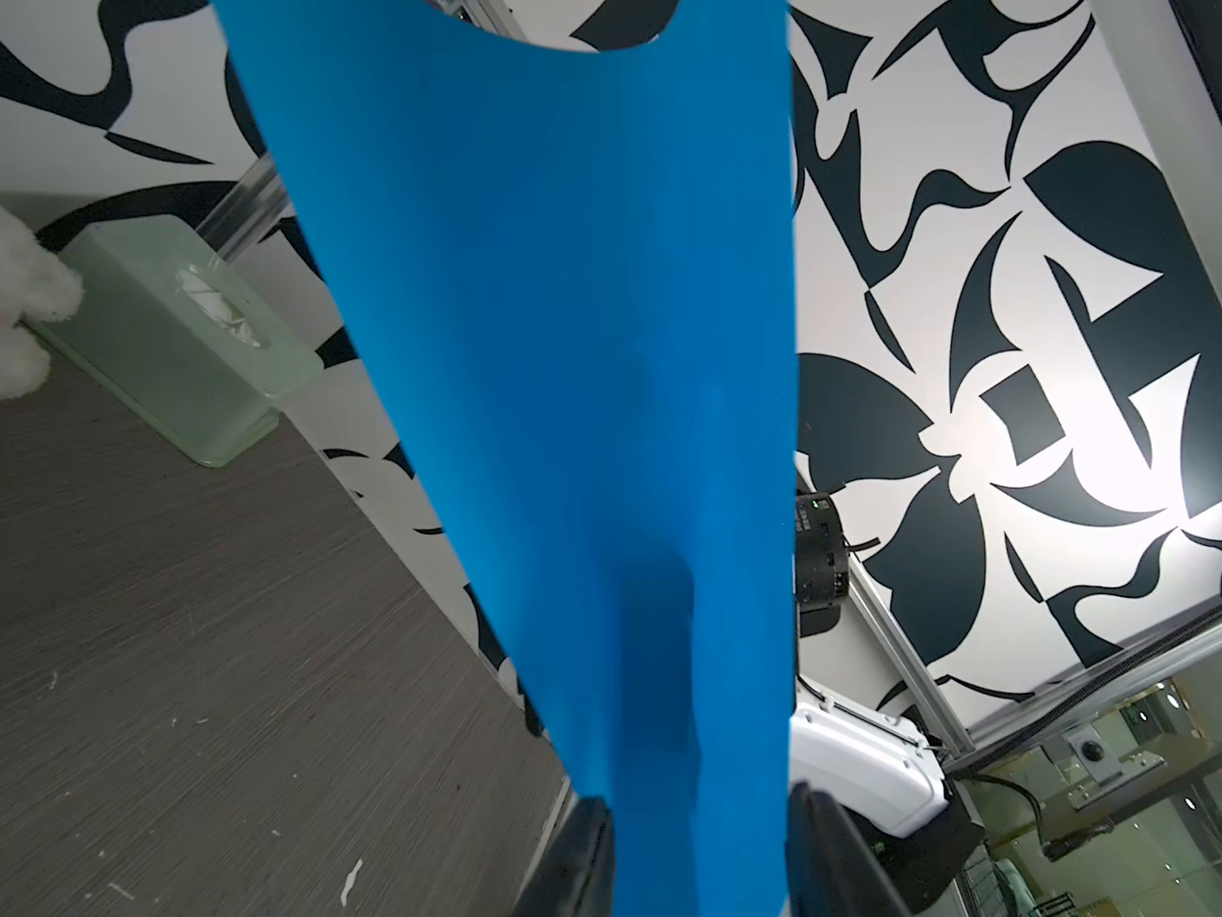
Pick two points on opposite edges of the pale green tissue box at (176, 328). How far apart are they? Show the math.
Physical size ≈ 15.5 cm
Edge pixels: (119, 397), (228, 266)
Apparent size = √((228 - 119)² + (397 - 266)²) = 170 px
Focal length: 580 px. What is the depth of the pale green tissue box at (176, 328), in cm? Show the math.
Depth = focal length · physical size / apparent size = 580 · 15.5 / 170 = 52.9 cm
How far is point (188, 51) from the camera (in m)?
0.500
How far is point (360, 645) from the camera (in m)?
0.610
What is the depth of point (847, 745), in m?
0.394
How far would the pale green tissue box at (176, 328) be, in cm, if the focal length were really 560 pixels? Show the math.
Depth = focal length · physical size / apparent size = 560 · 15.5 / 170 = 51.1 cm
